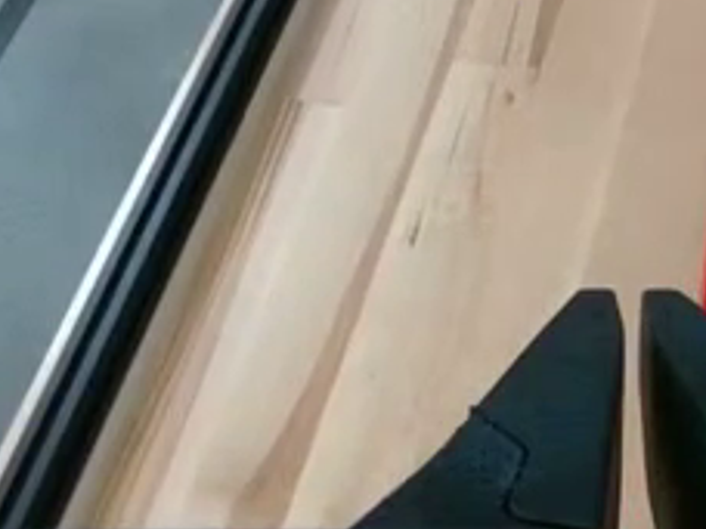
Question: Estimate how far from the lens the spot at pixel column 670, row 425 is. Answer in cm.
Answer: Roughly 8.3 centimetres.

Question: Camera-to-spot at pixel column 673, row 94 range, in cm?
Answer: Roughly 40.4 centimetres.

Question: Estimate the real-world distance between the spot at pixel column 357, row 7 and the spot at pixel column 17, row 7. Answer in cm.
Answer: Roughly 173.8 centimetres.

Question: Which one is more in the foreground, the spot at pixel column 41, row 153 or the spot at pixel column 184, row 122?
Answer: The spot at pixel column 184, row 122.

Question: Is the spot at pixel column 376, row 440 in front of the spot at pixel column 357, row 7, as seen from the camera? Reply YES or NO.
Answer: YES.

Question: Can you tell how far the spot at pixel column 17, row 7 is from the camera, in cm?
Answer: Roughly 206.8 centimetres.

